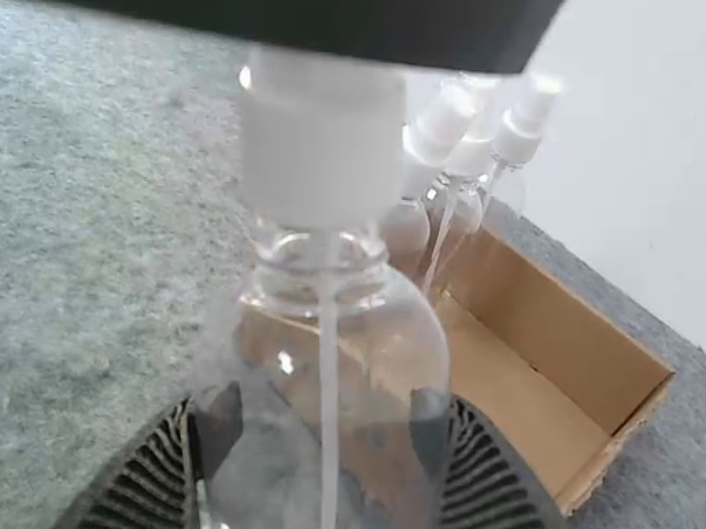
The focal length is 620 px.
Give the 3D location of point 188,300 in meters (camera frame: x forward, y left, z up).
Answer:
(0.329, 0.088, -0.019)

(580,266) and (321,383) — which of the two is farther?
(580,266)

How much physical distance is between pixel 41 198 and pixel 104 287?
8.0 cm

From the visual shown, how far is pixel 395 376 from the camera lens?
98 mm

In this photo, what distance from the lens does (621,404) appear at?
13.94 inches

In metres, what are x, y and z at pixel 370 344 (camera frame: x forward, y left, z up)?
(0.094, -0.003, -0.012)

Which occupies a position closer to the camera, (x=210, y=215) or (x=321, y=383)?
(x=321, y=383)

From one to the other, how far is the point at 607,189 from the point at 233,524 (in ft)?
1.624

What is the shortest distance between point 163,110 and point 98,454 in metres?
0.318

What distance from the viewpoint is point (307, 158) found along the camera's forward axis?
7.7cm

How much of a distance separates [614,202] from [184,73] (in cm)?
39.6

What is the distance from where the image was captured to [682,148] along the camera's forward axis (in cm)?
47.8

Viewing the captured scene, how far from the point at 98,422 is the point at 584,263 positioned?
0.437m

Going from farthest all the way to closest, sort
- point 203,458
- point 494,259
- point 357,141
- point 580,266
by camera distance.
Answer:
point 580,266 > point 494,259 > point 203,458 > point 357,141

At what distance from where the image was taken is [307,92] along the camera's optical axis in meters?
0.072

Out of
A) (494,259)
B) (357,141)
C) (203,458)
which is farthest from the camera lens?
(494,259)

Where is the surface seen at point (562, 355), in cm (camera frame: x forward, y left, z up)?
(37.3, -12.7, -5.5)

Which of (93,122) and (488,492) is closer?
(488,492)

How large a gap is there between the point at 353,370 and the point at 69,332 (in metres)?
0.230

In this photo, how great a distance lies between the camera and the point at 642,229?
511 mm

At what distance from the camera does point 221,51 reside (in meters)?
0.642

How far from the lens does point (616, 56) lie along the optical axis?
0.501 metres

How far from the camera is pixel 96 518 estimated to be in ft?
0.287
